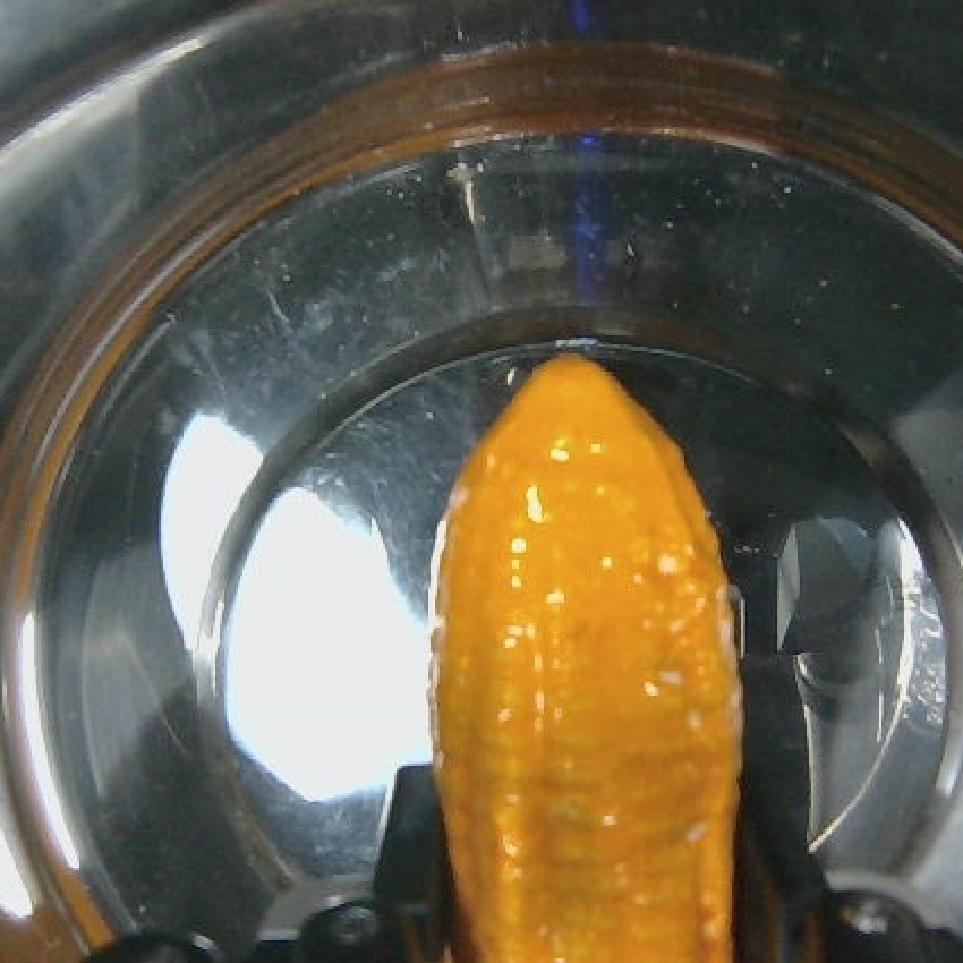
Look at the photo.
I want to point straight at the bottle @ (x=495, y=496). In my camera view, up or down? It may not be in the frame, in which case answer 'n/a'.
n/a
Point to the corn. It may not be in the frame, in which case answer 'n/a'.
(x=590, y=653)
